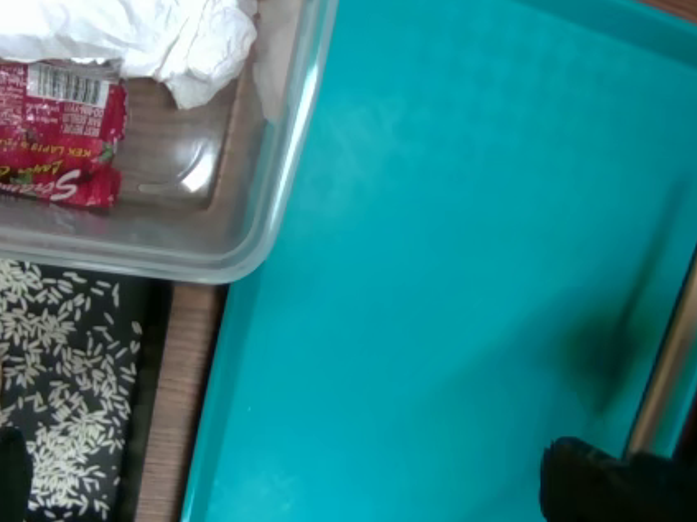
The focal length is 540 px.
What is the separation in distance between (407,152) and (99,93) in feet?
0.504

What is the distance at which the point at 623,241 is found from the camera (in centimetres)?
34.0

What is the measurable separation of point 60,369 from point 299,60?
18.9cm

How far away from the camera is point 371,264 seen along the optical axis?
29.1 centimetres

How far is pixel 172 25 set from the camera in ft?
0.701

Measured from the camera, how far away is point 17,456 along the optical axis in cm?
8.5

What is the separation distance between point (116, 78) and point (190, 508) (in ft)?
0.721

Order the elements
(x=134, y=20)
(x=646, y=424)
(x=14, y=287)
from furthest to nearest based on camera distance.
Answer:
(x=646, y=424) > (x=14, y=287) > (x=134, y=20)

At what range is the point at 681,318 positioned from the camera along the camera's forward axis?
14.16 inches

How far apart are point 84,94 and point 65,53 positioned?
18 mm

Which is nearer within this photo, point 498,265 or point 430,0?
point 430,0

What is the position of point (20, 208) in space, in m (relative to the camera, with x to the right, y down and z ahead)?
(-0.124, -0.020, 0.189)

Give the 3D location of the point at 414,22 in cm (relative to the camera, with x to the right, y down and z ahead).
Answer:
(3.2, -12.0, 27.6)

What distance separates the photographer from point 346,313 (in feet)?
0.957

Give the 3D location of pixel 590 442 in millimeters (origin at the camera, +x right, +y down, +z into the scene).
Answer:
(155, 117, 361)

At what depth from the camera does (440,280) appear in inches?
12.06

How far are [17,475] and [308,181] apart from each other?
0.677 ft

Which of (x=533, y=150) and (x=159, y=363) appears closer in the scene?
(x=159, y=363)

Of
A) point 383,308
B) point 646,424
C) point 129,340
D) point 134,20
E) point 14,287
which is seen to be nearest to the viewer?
point 134,20

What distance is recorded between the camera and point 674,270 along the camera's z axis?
356 millimetres

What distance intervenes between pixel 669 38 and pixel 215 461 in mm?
342

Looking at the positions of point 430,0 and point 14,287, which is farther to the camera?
point 430,0

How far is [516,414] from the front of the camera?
0.339 m
